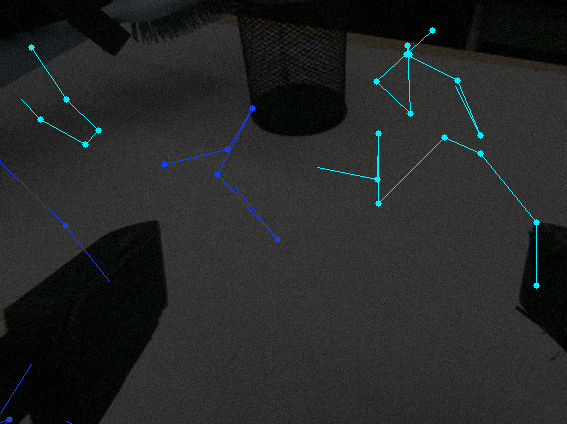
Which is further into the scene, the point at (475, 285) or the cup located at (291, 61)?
The cup located at (291, 61).
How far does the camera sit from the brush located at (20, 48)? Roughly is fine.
29 centimetres.
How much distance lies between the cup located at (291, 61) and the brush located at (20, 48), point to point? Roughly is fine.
20 centimetres.
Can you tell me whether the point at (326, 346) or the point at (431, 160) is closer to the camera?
The point at (326, 346).
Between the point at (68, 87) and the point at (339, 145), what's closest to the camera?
The point at (339, 145).
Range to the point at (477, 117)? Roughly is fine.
31 centimetres.
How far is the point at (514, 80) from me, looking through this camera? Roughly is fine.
35 centimetres.
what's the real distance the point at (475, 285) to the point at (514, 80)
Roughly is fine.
26 centimetres.
